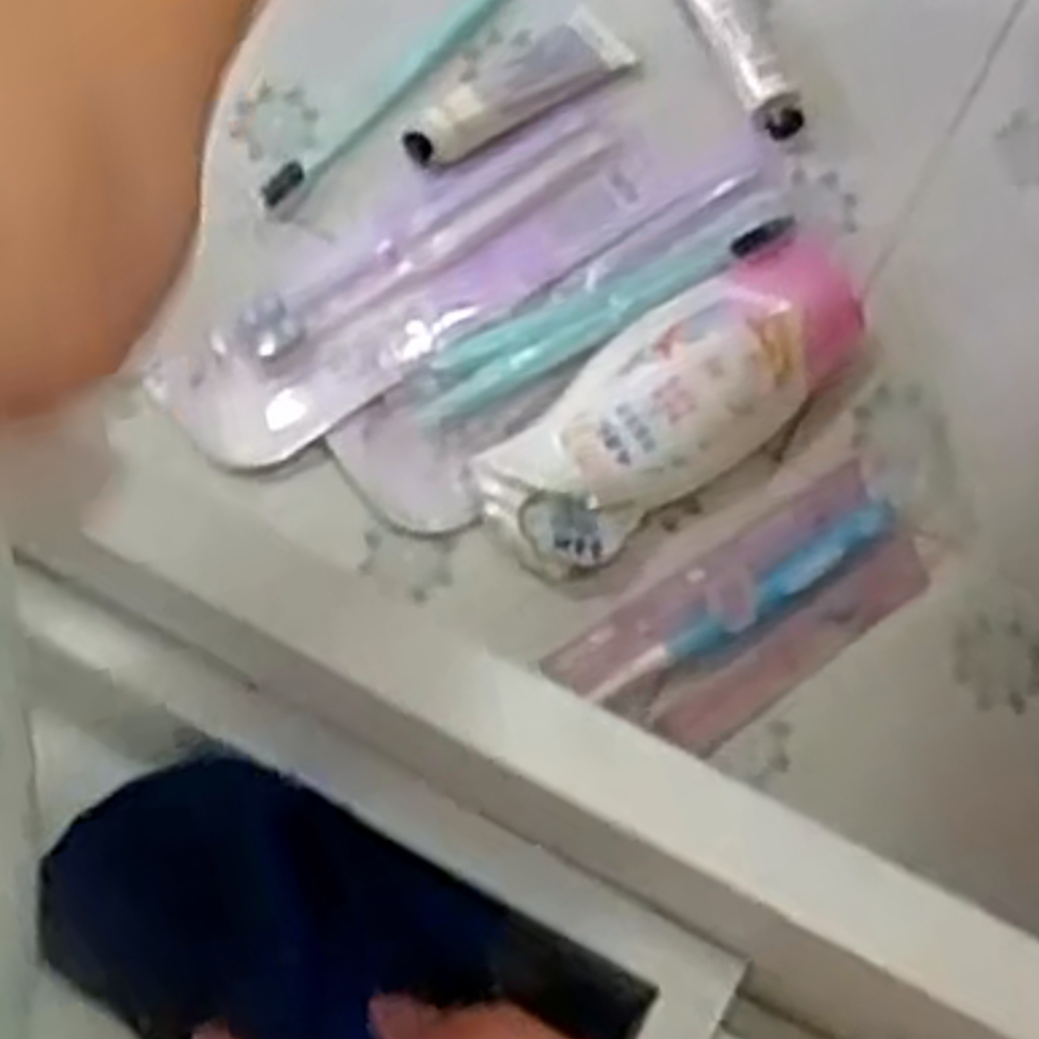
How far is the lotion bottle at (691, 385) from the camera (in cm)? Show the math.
Edges: (499, 534), (850, 272)
Actual size ≈ 17.7 cm
Size in pixels = √((850 - 499)² + (534 - 272)²) = 438 px
Focal length ≈ 1800 px
Distance from the camera = focal length · actual size / size in pixels = 1800 · 17.7 / 438 = 72.7 cm
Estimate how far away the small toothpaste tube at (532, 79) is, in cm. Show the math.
Edges: (407, 158), (614, 34)
Actual size ≈ 10.5 cm
Size in pixels = √((614 - 407)² + (158 - 34)²) = 241 px
Distance from the camera = focal length · actual size / size in pixels = 1800 · 10.5 / 241 = 78.4 cm
